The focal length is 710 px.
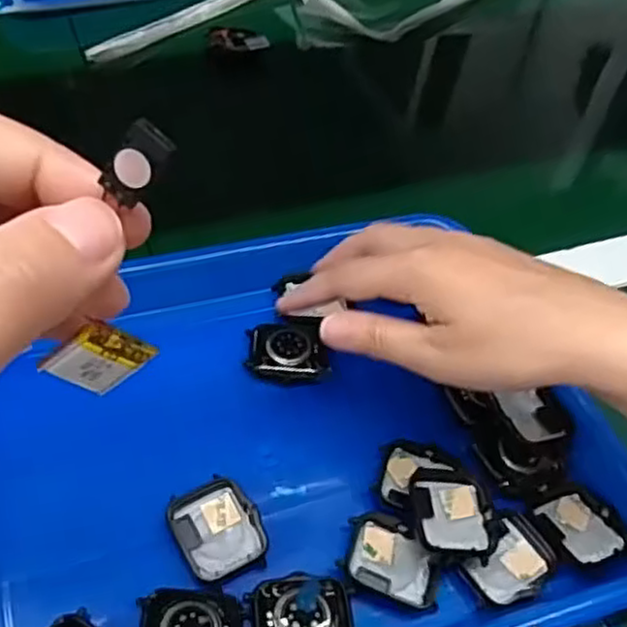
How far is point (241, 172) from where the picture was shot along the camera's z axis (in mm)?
1089

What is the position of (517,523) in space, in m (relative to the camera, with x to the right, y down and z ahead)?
(0.096, 0.099, 0.334)

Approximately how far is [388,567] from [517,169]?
1.592 m

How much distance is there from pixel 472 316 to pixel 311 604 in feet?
0.451

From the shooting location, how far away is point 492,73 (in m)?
1.683

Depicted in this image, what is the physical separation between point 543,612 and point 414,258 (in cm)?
16.4

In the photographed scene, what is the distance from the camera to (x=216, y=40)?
0.618 meters

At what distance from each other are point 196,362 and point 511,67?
4.895ft

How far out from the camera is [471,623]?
11.98 inches

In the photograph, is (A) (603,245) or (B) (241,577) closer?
(B) (241,577)

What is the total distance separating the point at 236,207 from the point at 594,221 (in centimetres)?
88.3

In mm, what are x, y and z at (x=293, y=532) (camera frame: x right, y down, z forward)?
(-10, 101, 323)

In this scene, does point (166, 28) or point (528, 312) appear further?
point (166, 28)

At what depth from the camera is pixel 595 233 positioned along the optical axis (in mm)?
1609

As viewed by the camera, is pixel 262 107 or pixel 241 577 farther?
pixel 262 107

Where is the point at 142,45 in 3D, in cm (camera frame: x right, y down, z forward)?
(-14.4, -22.5, 60.5)

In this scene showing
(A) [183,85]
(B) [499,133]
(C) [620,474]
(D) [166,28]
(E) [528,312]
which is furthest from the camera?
(B) [499,133]

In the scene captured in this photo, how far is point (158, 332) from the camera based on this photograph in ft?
1.224

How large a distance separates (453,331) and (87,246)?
201 millimetres

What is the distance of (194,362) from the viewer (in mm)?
368

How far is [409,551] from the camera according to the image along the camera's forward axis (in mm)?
325

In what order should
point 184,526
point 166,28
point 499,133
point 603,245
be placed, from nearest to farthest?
point 184,526 < point 603,245 < point 166,28 < point 499,133

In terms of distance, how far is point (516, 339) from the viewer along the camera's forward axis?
286 millimetres
